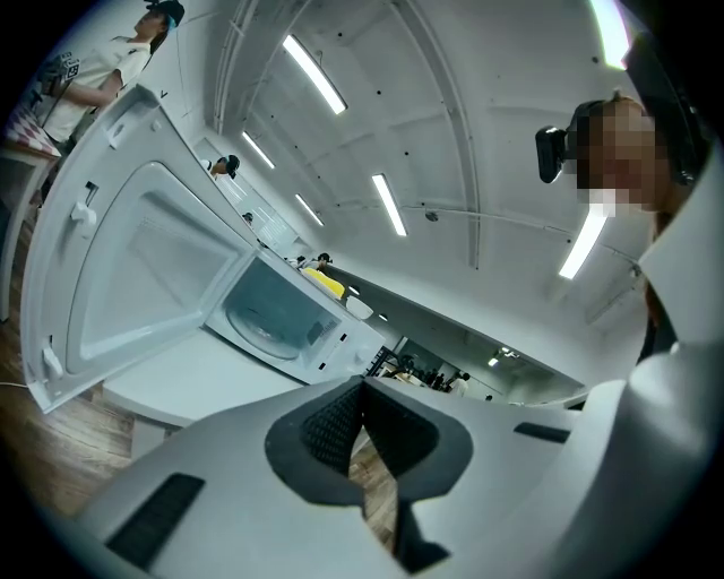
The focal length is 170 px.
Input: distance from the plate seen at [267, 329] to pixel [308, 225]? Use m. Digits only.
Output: 5.53
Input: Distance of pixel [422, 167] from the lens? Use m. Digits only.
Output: 2.32
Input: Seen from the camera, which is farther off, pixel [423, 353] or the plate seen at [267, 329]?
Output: pixel [423, 353]
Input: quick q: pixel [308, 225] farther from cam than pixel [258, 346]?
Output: yes
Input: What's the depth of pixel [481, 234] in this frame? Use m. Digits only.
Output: 2.47
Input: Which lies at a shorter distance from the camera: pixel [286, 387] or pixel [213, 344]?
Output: pixel [213, 344]
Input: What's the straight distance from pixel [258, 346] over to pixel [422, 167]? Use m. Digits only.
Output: 3.12
